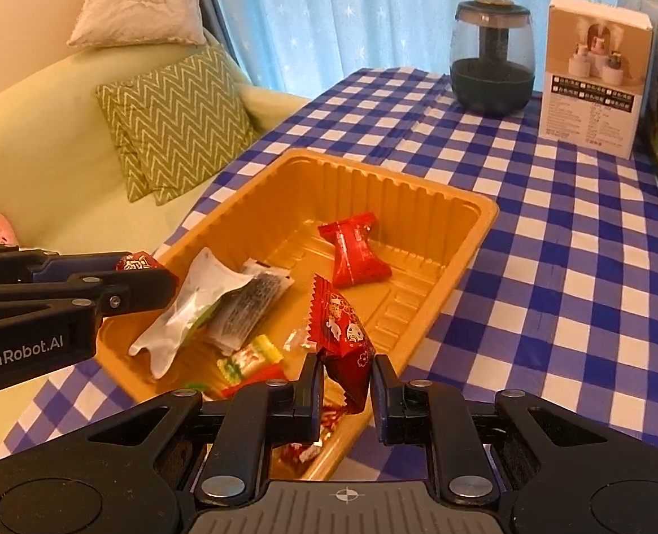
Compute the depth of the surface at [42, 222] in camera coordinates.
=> Approximately 41.4 in.
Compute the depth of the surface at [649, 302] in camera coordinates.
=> Approximately 11.3 in.
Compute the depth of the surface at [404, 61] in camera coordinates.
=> Approximately 36.3 in.
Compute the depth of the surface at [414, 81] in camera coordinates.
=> Approximately 26.3 in.
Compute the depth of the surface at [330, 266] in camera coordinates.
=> Approximately 14.8 in.
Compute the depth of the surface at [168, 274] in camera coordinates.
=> Approximately 7.2 in.
